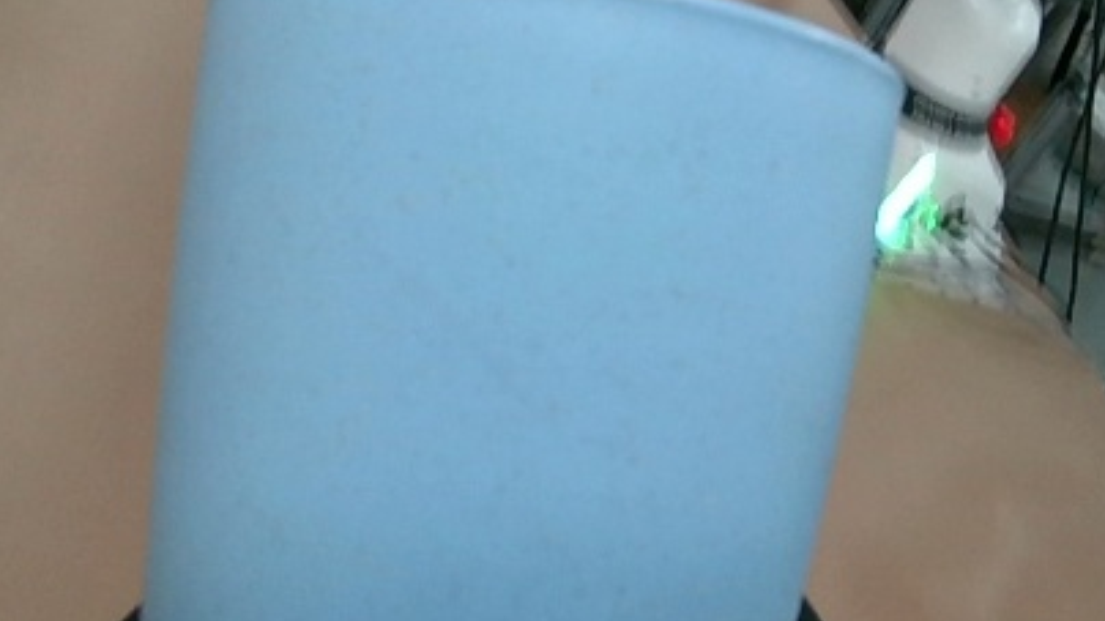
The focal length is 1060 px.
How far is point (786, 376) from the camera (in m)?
0.142
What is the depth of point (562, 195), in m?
0.125
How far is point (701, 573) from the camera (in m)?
0.137
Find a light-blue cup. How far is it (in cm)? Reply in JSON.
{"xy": [526, 247], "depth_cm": 12.6}
